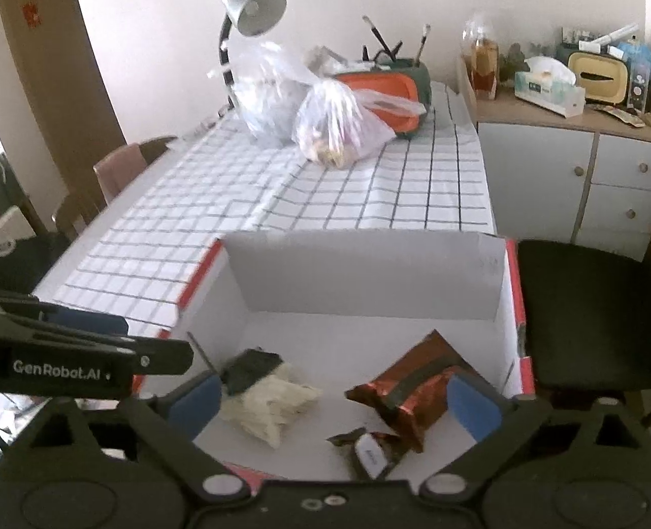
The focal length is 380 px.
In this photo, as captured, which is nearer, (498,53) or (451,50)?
(498,53)

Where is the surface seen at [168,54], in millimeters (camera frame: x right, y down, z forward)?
(-529, -713, 1054)

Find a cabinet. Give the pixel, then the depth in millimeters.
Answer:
(583, 166), 690 millimeters

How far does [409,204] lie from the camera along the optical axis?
534 mm

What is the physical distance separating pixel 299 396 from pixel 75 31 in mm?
2801

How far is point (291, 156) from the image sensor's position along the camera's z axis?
2.391 ft

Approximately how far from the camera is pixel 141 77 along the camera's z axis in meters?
1.127

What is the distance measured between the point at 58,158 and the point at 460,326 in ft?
8.094

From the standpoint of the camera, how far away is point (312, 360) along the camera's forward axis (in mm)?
361

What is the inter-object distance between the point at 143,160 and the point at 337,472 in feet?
3.295

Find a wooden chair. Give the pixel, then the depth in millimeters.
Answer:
[614,318], 649 millimeters

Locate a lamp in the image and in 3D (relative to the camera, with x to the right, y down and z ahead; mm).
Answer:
(248, 13), at (-174, -560, 698)

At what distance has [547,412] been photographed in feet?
0.236

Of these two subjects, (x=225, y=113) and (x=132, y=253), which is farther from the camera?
(x=225, y=113)

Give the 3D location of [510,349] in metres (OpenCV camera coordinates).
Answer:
(0.136, 0.061, 0.250)

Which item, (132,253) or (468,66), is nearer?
(132,253)

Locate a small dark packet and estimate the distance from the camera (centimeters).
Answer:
(370, 453), 23.9 centimeters

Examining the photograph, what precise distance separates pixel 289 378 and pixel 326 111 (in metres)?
0.468

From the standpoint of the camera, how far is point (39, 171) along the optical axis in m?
1.741

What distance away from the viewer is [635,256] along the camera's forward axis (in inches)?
30.34

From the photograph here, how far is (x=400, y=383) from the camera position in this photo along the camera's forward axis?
0.897ft
